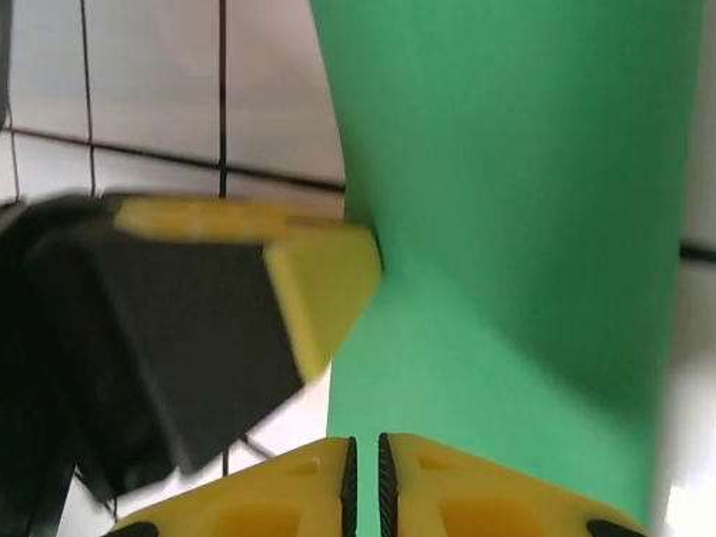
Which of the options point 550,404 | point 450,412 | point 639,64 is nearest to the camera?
point 639,64

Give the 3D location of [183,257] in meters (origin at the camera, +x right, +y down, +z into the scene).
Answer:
(-0.035, -0.002, 0.114)

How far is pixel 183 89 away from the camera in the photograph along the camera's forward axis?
200 millimetres

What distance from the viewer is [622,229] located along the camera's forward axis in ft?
0.340

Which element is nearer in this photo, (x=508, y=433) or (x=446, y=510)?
(x=446, y=510)

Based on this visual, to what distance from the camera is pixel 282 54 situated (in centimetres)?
16.4

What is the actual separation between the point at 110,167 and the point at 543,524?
23.4 cm

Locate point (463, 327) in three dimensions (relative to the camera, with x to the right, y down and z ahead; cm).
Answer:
(2.5, 1.4, 13.3)

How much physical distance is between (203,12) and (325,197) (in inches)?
3.15

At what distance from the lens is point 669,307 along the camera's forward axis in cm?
10.3

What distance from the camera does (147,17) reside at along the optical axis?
20.7 cm

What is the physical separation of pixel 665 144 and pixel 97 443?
0.423 ft

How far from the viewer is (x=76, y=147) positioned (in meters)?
0.264

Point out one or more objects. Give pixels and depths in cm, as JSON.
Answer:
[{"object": "green sheet", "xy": [515, 149], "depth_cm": 11.4}]

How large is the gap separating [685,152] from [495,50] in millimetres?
40

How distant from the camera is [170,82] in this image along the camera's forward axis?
20.4 centimetres

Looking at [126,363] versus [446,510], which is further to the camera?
[126,363]

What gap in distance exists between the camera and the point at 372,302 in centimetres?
15.4
